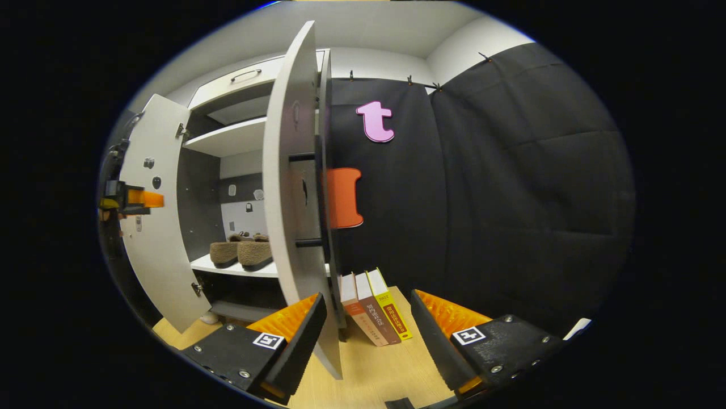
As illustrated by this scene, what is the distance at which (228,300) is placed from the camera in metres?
0.471

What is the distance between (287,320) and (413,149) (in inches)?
38.80

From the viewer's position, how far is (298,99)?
0.192 meters

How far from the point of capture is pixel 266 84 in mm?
387

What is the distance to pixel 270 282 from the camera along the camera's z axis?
65.3cm

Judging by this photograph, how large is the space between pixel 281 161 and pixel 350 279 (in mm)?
476

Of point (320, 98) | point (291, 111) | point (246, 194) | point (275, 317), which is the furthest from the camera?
point (246, 194)

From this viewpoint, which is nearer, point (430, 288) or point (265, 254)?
point (265, 254)

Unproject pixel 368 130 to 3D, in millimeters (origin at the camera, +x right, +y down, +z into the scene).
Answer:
(28, -463, 860)

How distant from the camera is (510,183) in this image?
2.037 ft

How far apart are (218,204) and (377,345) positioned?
2.946ft

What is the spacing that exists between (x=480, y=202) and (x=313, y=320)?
0.949 meters

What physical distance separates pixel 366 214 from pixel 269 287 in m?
0.593

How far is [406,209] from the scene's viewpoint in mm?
906

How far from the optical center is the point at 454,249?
0.933 meters

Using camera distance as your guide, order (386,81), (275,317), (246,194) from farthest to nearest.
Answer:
(386,81) → (246,194) → (275,317)

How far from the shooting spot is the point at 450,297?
923mm

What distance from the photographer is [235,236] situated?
50.9 cm

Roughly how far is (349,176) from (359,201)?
0.478ft

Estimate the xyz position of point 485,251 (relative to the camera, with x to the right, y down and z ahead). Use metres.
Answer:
(0.634, 0.252, 0.760)

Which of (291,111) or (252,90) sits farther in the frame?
(252,90)

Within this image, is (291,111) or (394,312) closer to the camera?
(291,111)

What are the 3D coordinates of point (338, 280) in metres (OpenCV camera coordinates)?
(-0.064, 0.204, 0.422)
